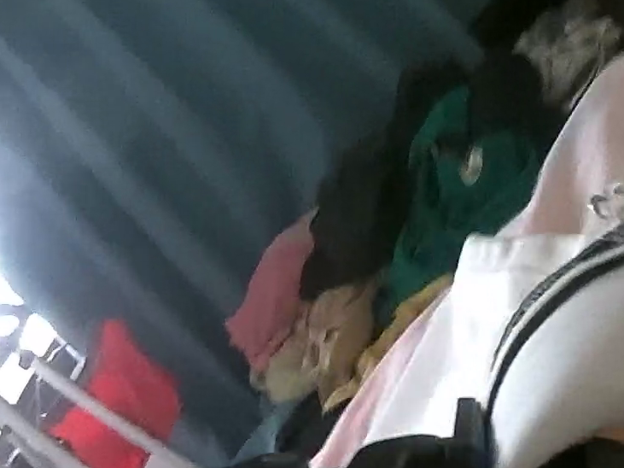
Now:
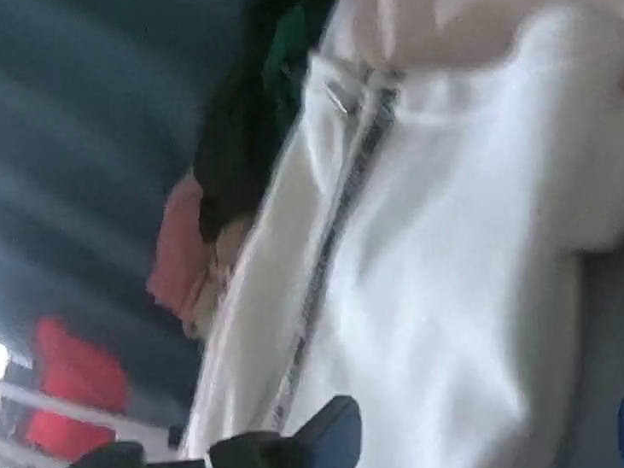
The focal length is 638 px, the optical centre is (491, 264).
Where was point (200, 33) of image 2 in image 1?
[348, 88]
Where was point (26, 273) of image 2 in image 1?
[105, 267]
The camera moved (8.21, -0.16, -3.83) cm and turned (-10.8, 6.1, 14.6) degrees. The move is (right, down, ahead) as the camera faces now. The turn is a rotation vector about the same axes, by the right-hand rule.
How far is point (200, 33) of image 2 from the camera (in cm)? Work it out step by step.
Match in image 1: (348, 88)
Lens distortion: too large to triangulate
Depth ≈ 124.2 cm
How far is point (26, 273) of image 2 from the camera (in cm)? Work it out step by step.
Match in image 1: (105, 267)
Lens distortion: too large to triangulate
Depth ≈ 113.2 cm
